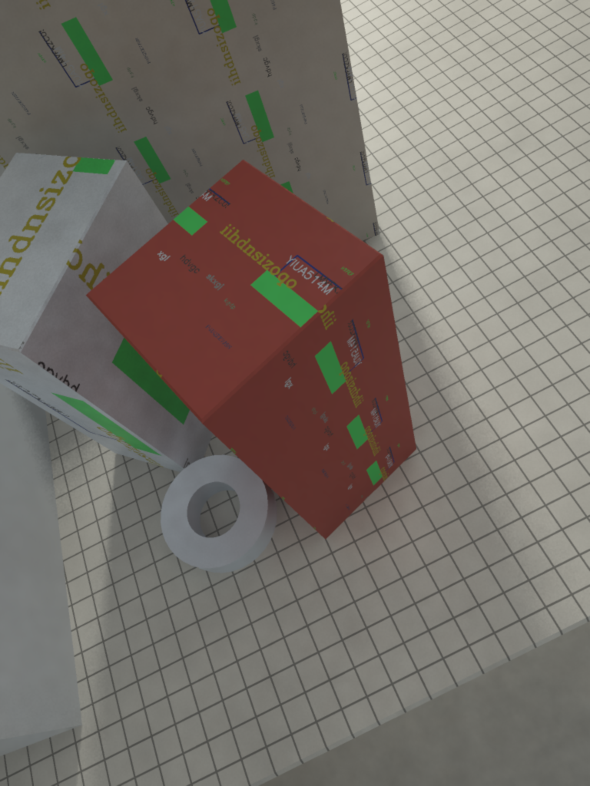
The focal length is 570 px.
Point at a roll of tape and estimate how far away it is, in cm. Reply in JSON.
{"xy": [191, 504], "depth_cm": 33.0}
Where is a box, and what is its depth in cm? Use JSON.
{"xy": [54, 316], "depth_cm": 22.1}
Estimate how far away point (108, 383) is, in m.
0.258
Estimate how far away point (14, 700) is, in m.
0.269
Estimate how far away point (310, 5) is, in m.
0.254
